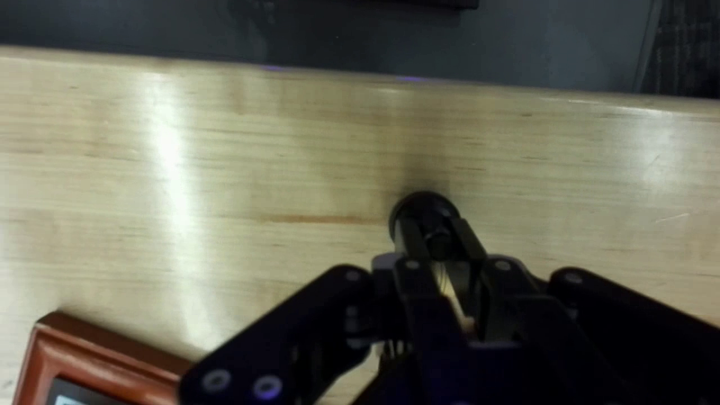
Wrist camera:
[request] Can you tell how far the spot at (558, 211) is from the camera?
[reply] It's about 7.5 in away.
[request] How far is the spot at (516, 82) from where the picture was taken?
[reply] The camera is 45.5 in from the spot at (516, 82).
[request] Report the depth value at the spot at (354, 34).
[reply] About 44.5 in.
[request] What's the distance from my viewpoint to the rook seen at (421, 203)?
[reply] Estimated at 6.8 in.
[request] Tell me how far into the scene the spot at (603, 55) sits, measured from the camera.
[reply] Somewhere near 45.0 in.
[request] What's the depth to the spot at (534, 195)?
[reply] Maybe 7.5 in.
